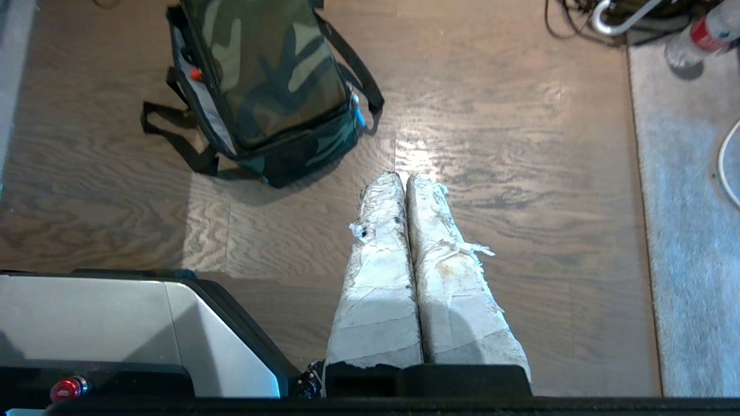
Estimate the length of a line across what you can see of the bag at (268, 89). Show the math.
Physical size ≈ 35.9 cm
Edges: (168, 72), (381, 109)
Apparent size = sqrt((381 - 168)^2 + (109 - 72)^2) = 216 px
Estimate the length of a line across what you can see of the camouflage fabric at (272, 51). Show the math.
Physical size ≈ 16.8 cm
Edges: (214, 75), (320, 33)
Apparent size = sqrt((320 - 214)^2 + (75 - 33)^2) = 114 px
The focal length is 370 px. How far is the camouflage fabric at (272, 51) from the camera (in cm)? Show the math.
Depth = focal length * physical size / apparent size = 370 * 16.8 / 114 = 54.5 cm
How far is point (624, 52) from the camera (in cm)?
72.9
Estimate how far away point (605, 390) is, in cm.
63.9
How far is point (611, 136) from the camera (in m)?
0.70
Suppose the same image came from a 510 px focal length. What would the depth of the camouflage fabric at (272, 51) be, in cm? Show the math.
Depth = focal length * physical size / apparent size = 510 * 16.8 / 114 = 75.2 cm
